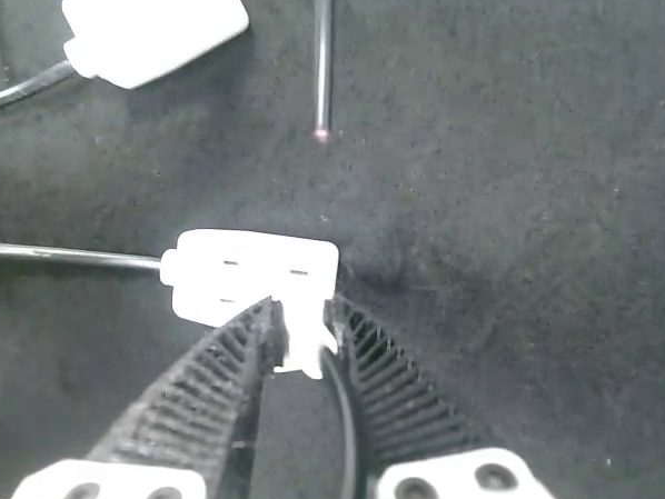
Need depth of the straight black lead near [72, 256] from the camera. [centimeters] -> ~17.7 cm
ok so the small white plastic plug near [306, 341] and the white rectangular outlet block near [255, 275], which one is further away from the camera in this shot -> the white rectangular outlet block
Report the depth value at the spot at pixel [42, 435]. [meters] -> ~0.183 m
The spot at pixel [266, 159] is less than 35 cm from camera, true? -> yep
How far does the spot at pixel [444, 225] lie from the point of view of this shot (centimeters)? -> ~16.4 cm
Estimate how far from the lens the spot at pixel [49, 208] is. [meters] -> ~0.177 m
